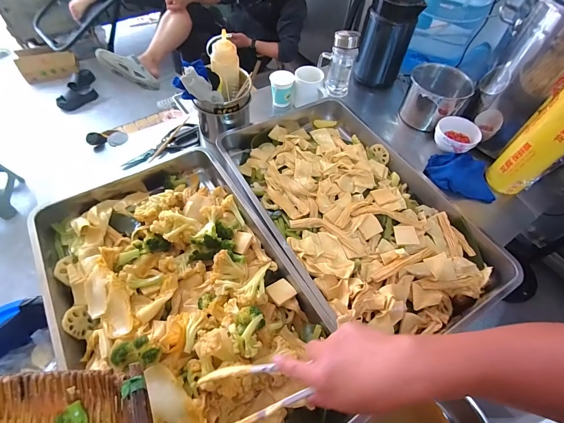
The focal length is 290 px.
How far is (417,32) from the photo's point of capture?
1303 millimetres

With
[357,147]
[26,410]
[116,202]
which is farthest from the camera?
[357,147]

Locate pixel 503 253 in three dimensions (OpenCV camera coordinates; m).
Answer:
(0.459, 0.087, 0.611)

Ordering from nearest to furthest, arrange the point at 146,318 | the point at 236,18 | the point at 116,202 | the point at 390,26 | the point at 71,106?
1. the point at 146,318
2. the point at 116,202
3. the point at 390,26
4. the point at 236,18
5. the point at 71,106

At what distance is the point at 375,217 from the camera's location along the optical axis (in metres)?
0.648

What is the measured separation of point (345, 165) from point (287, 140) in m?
0.170

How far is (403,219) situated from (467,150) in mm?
359

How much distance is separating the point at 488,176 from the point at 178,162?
85.0 centimetres

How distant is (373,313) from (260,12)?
192.2 centimetres

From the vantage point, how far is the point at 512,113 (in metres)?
0.889

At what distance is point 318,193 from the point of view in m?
0.669

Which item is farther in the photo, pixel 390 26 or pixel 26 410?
pixel 390 26

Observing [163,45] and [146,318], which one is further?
[163,45]

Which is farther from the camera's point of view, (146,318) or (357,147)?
(357,147)

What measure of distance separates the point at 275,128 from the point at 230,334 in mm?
543

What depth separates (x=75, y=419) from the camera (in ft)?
1.111

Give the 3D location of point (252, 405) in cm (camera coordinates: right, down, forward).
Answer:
(-4.6, 29.7, 44.9)

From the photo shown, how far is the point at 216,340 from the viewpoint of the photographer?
0.443m

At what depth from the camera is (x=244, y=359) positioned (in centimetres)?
45.4

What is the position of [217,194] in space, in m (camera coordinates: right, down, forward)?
(-0.152, -0.039, 0.696)

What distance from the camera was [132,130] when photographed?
1.447m

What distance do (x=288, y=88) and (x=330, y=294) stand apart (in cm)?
63.1

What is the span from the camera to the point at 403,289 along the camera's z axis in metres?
0.559
